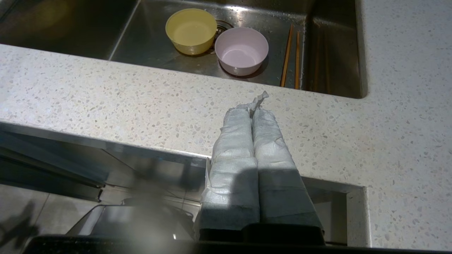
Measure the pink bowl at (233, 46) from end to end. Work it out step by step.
True span ~ 11.8 cm
Edges: (218, 37), (261, 63)
Span in pixels = sqrt((261 - 218)**2 + (63 - 37)**2) = 50 px
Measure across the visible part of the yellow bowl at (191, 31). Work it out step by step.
True span ~ 11.7 cm
Edges: (166, 31), (215, 31)
Span in pixels = 215 - 166 = 49 px
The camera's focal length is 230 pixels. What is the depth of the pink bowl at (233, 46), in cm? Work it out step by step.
Depth = focal length * true span / span in pixels = 230 * 11.8 / 50 = 54.3 cm
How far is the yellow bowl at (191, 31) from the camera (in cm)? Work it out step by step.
Depth = focal length * true span / span in pixels = 230 * 11.7 / 49 = 54.9 cm
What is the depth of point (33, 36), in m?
0.38
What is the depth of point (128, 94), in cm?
26.2
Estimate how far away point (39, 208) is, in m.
1.01
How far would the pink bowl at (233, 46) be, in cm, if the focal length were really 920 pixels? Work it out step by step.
Depth = focal length * true span / span in pixels = 920 * 11.8 / 50 = 217.1 cm
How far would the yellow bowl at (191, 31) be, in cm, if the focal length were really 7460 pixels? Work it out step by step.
Depth = focal length * true span / span in pixels = 7460 * 11.7 / 49 = 1781.3 cm
